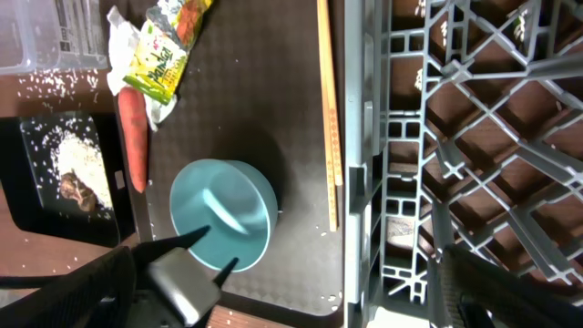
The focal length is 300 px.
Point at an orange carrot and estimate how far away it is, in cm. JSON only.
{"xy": [130, 98], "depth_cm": 33.7}
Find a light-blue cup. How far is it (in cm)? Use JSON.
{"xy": [223, 199], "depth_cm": 34.1}
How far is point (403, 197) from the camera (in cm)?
24.8
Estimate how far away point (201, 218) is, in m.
0.342
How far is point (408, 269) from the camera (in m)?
0.262
